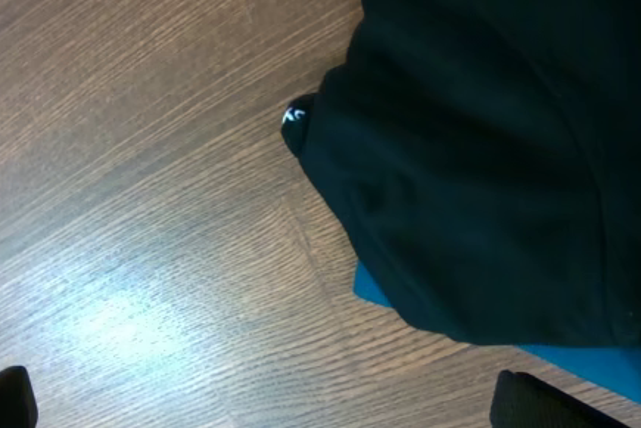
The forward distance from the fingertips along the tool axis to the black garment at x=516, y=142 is 4 in.
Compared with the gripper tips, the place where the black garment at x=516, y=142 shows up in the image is higher.
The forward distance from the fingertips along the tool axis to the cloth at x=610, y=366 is 3 in.
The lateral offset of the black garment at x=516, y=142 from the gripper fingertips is 4 in to the right.
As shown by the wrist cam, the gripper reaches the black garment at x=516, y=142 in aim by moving up.
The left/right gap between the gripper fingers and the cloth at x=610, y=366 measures 5 in to the right.
